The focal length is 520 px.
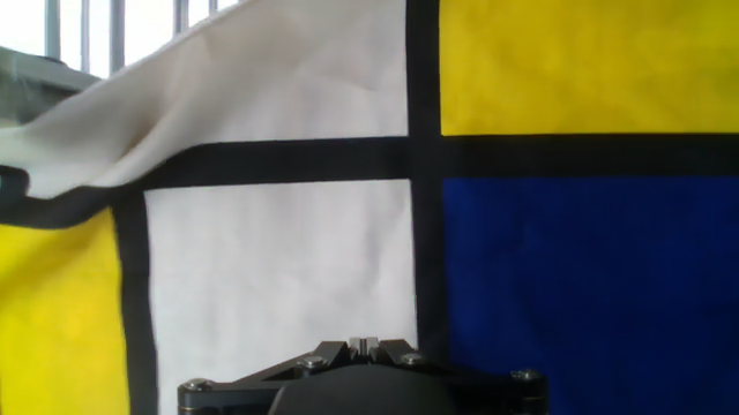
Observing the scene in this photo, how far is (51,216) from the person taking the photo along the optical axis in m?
0.30

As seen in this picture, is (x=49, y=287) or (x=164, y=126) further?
(x=49, y=287)

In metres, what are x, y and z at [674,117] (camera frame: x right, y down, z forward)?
(0.187, -0.053, 0.325)

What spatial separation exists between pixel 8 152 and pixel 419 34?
0.751 feet

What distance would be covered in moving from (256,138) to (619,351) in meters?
0.27

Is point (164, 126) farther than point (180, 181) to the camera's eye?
No

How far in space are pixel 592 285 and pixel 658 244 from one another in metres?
0.05

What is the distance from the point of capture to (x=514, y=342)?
0.33 meters

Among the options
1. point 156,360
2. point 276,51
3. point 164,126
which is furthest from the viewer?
point 156,360

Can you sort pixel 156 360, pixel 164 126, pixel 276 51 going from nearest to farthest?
pixel 164 126
pixel 276 51
pixel 156 360

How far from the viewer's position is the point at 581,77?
32.4 centimetres

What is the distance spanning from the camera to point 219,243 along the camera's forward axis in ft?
1.08

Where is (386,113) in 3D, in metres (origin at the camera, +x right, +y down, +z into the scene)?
(0.008, -0.056, 0.326)

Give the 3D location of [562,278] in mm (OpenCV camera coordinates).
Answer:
(121, 48, 332)

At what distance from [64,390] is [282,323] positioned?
0.15 meters

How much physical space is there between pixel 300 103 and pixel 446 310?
6.32 inches

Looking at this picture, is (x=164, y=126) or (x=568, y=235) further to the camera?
(x=568, y=235)

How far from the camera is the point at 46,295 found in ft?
1.09

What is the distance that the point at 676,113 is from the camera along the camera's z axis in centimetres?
32.5

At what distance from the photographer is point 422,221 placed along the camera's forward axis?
33.1 cm

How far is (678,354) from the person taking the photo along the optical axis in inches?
13.17

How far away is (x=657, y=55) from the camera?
0.32 m

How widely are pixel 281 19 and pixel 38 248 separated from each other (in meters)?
0.20
